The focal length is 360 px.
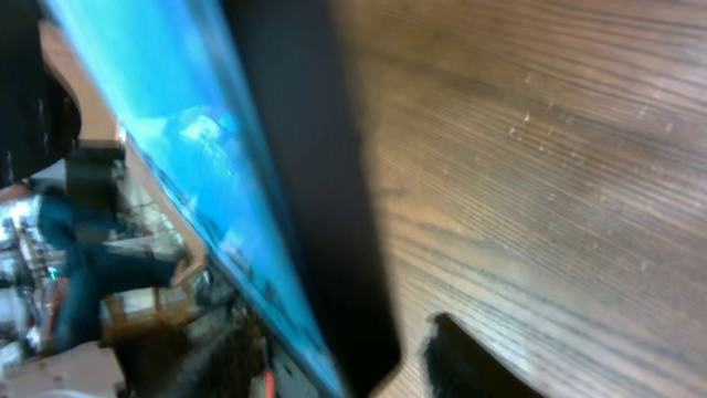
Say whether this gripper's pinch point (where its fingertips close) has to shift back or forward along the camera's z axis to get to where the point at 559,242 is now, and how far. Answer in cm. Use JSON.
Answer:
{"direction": "forward", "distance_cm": 11.2}

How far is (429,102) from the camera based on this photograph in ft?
0.84

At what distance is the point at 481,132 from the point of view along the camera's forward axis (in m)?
0.23

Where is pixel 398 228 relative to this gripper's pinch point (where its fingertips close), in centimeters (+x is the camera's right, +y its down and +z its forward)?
(3.8, -1.0, 18.8)

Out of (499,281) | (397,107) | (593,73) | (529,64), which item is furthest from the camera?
(397,107)

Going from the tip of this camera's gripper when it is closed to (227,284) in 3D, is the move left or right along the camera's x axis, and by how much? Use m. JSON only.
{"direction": "left", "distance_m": 0.153}

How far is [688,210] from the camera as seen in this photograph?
0.17m

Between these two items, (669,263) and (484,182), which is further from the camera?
(484,182)

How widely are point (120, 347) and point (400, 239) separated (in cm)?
23.9

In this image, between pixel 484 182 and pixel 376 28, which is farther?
pixel 376 28

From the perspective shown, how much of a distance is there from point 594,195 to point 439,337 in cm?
16.0

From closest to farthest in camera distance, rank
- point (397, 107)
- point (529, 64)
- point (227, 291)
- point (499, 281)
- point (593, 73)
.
1. point (593, 73)
2. point (529, 64)
3. point (499, 281)
4. point (397, 107)
5. point (227, 291)

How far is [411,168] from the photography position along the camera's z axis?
270 millimetres

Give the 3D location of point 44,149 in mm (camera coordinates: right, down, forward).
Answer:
(-129, -20, 150)

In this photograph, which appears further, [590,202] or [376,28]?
[376,28]

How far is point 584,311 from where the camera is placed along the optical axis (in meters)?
0.20

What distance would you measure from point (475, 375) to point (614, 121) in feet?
0.60

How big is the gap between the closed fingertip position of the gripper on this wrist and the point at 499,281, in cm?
17.0

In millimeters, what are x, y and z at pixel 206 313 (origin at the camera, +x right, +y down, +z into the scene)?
(-176, 142, 436)

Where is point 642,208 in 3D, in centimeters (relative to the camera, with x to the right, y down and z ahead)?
(14.8, 0.6, 18.0)

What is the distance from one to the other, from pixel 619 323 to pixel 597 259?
0.117 feet

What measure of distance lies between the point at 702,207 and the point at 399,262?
0.18m

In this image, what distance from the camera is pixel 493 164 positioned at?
0.23 meters

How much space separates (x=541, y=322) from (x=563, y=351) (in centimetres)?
1.9

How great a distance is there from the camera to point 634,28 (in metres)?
0.18

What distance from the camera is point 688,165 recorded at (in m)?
0.17

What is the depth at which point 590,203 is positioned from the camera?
19.5cm
